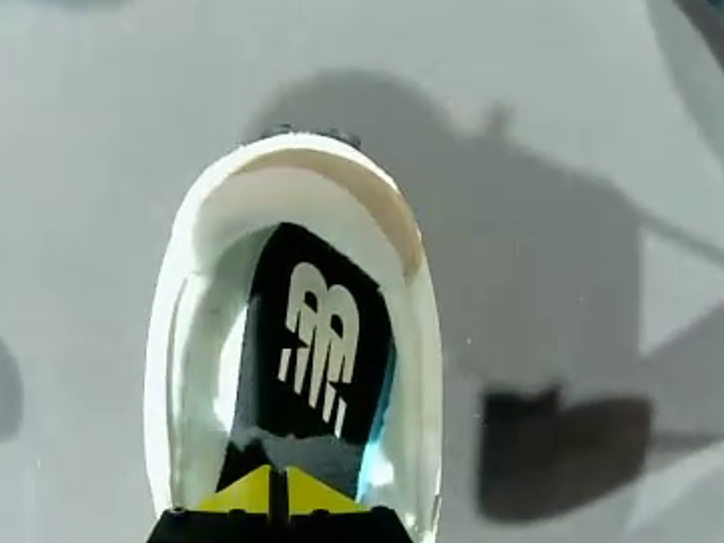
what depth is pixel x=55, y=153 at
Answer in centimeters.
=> The camera is 17.4 centimeters from pixel x=55, y=153.
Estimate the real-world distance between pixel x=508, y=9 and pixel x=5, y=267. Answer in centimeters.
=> 31.2 centimeters
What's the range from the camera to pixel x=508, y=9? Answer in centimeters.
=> Somewhere near 19.5 centimeters.
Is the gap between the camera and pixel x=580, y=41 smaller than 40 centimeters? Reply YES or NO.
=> YES
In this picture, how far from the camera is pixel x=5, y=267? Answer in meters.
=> 0.171 meters or so.
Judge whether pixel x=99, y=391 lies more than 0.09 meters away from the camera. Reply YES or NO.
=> YES
